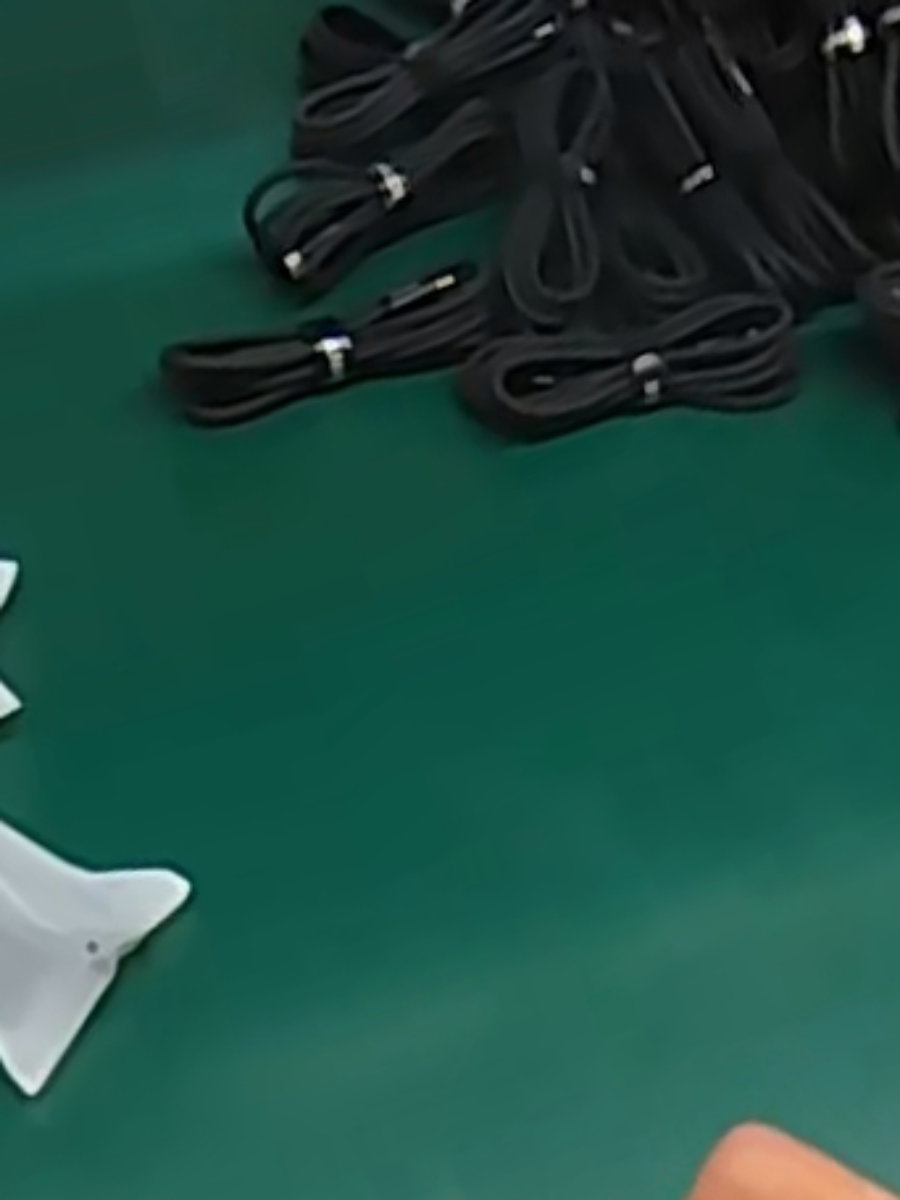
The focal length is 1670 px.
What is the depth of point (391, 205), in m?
0.579
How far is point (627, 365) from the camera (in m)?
0.534
